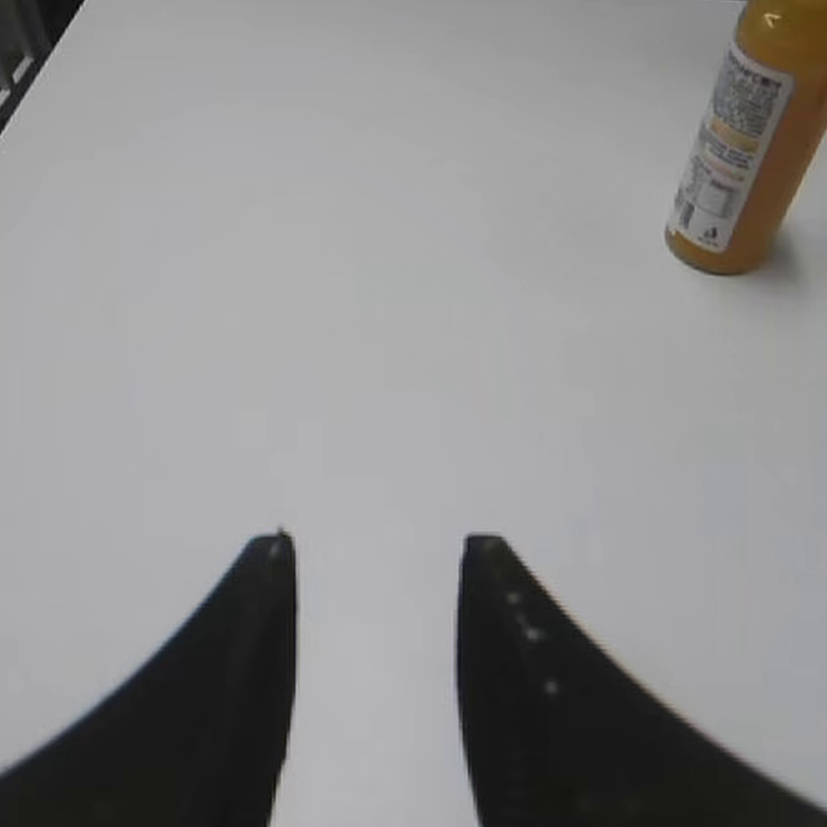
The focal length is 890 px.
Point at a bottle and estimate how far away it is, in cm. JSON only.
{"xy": [800, 37], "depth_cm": 37.4}
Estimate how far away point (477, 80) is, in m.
0.599
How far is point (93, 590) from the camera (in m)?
0.374
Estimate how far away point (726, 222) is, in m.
0.448
